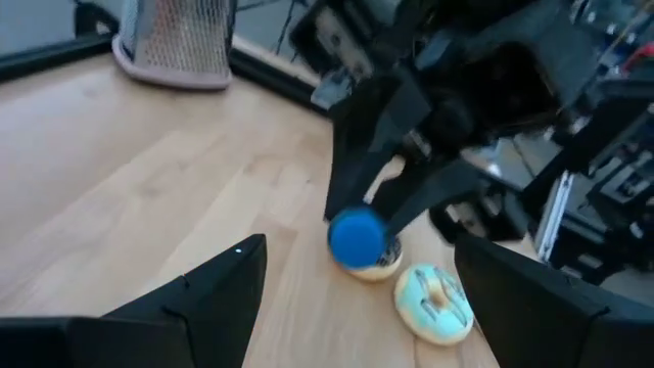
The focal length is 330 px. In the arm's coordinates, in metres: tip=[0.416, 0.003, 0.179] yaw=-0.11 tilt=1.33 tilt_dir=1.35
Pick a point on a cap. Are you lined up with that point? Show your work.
Cap: pixel (357, 237)
Where the gripper would land if it went straight down: (360, 245)
Error right in the picture ≈ -0.002 m
Error up in the picture ≈ 0.000 m
Picture right, in the arm's axes = (cos(yaw), sin(yaw)) = (cos(-0.11), sin(-0.11)) = (0.994, -0.110)
Picture up, in the arm's axes = (-sin(yaw), cos(yaw)) = (0.110, 0.994)
Move = error right · picture right + error up · picture up = -0.002 · (0.994, -0.110) + 0.000 · (0.110, 0.994) = (-0.002, 0.000) m
Target = tip + move = (0.416, 0.003) + (-0.002, 0.000) = (0.414, 0.003) m
Length of the move = √((-0.002)² + 0.000²) = 0.002 m
Lined up (within 0.02 m)? 0.002 < 0.02, so yes
